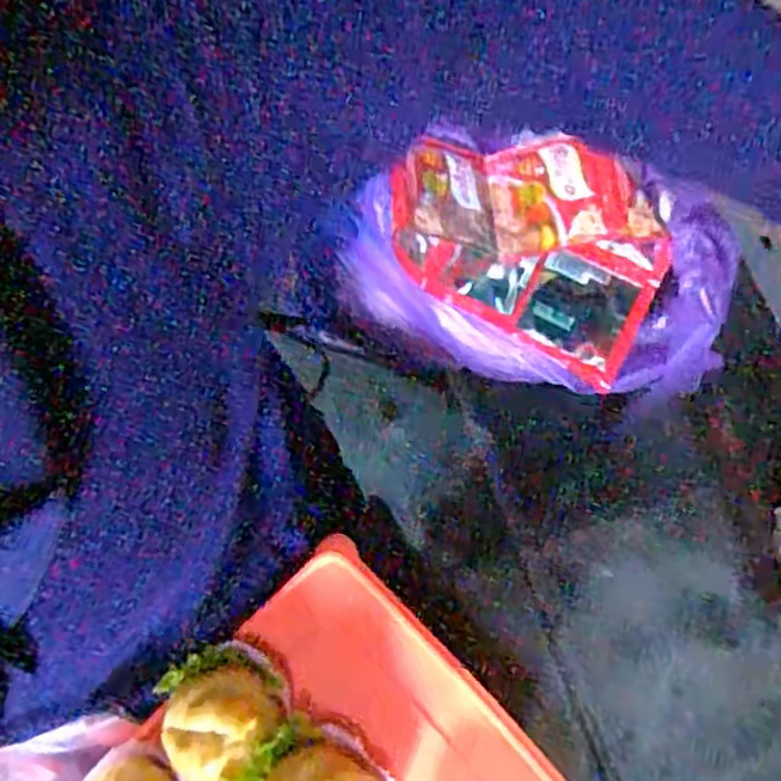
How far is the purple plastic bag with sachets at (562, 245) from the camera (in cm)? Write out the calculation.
Edges: (344, 240), (728, 313)
Actual size ~ 28.1 cm
Size in pixels = sqrt((728 - 344)**2 + (313 - 240)**2) = 391 px
Focal length ~ 800 px
Depth = focal length * actual size / size in pixels = 800 * 28.1 / 391 = 57.5 cm
